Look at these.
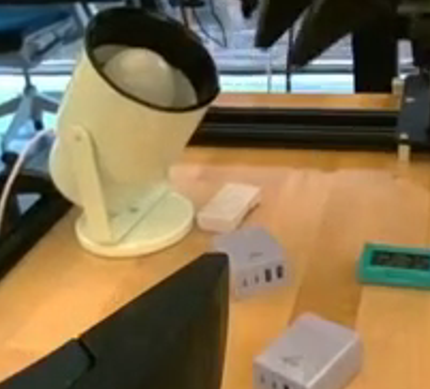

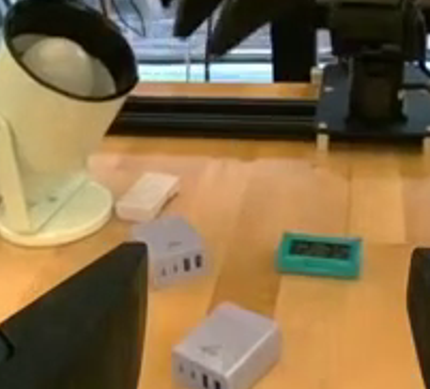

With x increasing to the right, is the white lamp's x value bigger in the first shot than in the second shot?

Yes.

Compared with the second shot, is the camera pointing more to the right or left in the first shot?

Left.

